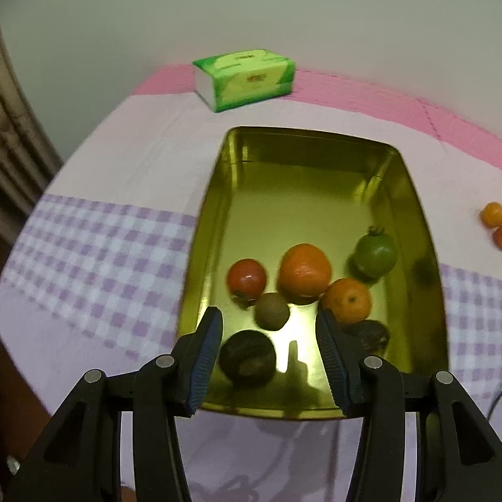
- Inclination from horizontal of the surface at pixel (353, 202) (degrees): 1 degree
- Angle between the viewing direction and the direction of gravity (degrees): 28 degrees
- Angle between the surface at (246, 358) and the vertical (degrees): 69 degrees
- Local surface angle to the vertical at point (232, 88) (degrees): 0 degrees
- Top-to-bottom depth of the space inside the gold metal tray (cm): 4 cm
